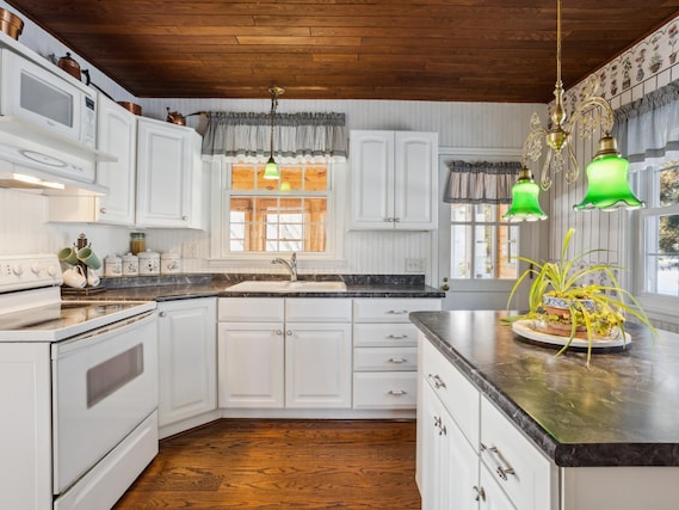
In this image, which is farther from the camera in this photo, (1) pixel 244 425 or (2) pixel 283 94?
(2) pixel 283 94

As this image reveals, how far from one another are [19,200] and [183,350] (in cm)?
120

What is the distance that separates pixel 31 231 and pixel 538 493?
259 cm

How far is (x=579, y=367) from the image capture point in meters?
0.99

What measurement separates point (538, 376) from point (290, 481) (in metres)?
1.58

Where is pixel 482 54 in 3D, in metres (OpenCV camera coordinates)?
(0.92, -1.29, 2.48)

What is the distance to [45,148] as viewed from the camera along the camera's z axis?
1699 mm

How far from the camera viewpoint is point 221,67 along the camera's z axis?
269 cm

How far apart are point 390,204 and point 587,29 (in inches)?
61.9

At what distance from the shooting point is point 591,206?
3.67 feet

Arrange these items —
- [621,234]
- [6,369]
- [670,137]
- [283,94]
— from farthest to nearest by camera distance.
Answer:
1. [283,94]
2. [621,234]
3. [670,137]
4. [6,369]

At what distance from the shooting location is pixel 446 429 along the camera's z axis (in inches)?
50.0

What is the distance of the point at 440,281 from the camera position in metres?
3.29

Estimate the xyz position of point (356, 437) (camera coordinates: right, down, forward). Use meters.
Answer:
(0.11, 1.17, 2.47)

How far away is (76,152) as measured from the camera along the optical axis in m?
1.90

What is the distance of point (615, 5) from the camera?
1978mm

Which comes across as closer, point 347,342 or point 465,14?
point 465,14

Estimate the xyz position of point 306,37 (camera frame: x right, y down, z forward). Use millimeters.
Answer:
(-198, -1294, 2306)

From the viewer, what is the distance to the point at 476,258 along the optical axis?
3306 mm

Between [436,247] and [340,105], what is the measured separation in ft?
4.71

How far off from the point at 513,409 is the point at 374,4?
2017 mm

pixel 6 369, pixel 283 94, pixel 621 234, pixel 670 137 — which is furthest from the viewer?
pixel 283 94

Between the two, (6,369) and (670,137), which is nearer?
(6,369)
